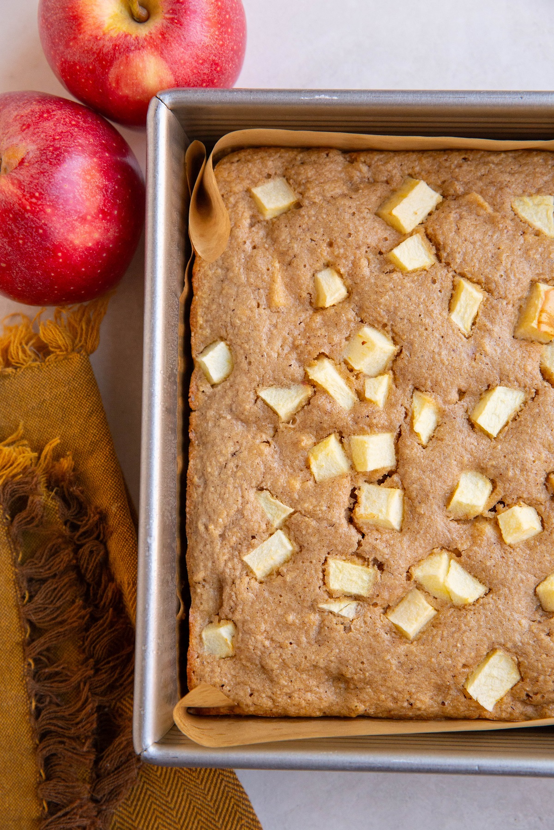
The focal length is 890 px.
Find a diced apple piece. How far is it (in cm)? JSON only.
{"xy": [492, 679], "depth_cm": 29.9}
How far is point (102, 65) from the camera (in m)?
0.315
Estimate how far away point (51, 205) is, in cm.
31.4
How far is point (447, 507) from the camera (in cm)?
30.1
